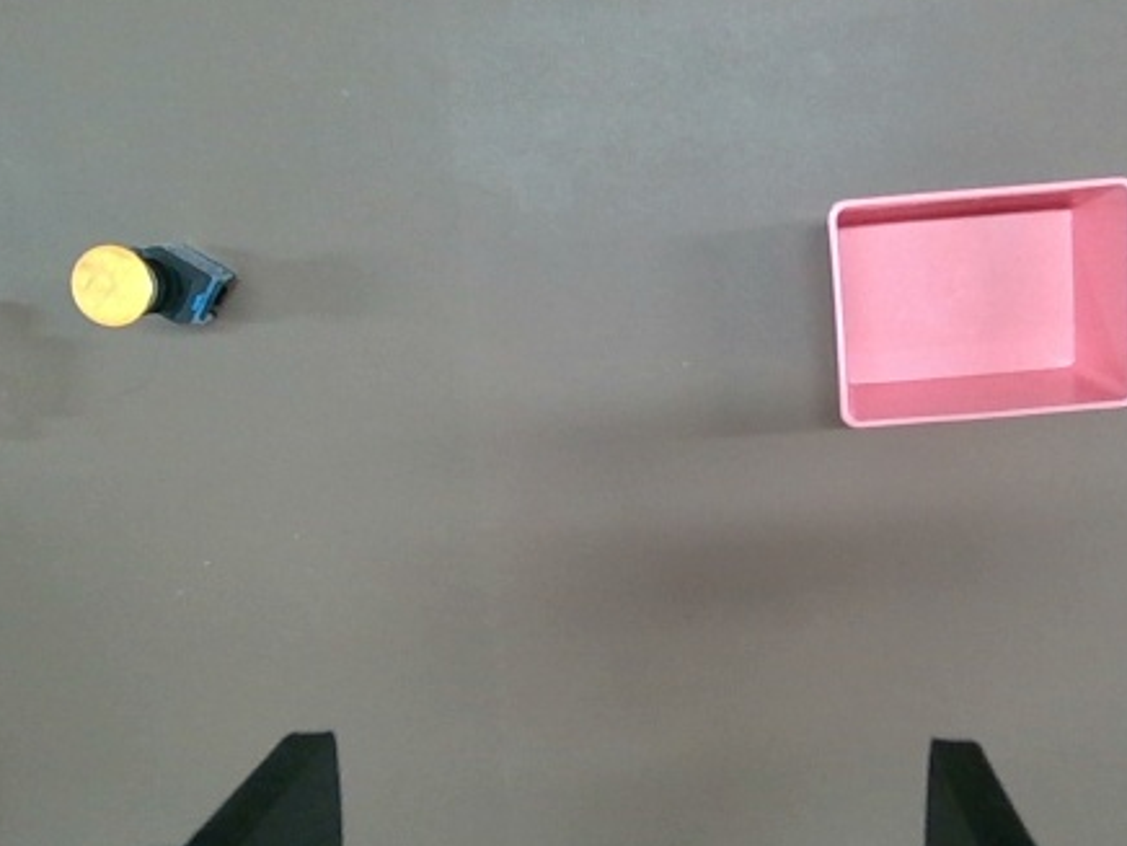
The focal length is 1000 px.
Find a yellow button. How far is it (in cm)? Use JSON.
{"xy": [115, 285], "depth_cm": 46.8}
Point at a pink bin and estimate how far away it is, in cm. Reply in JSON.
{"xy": [988, 303], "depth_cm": 53.8}
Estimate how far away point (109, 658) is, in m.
0.590
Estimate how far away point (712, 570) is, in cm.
56.9
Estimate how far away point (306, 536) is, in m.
0.573
